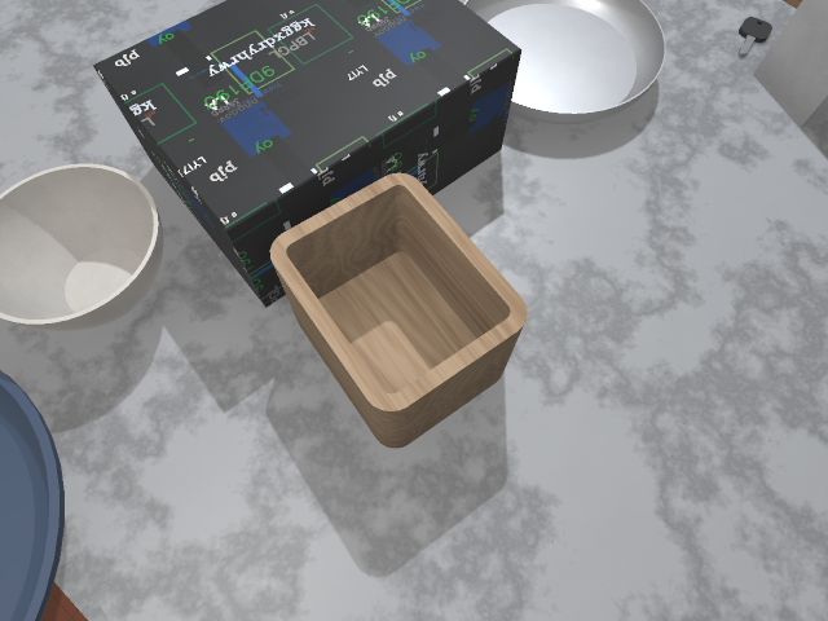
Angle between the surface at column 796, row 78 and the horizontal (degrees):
90
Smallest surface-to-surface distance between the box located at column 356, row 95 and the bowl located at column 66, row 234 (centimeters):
1.5
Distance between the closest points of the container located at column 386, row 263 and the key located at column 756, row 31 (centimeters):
29.4
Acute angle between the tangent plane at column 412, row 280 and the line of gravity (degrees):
90
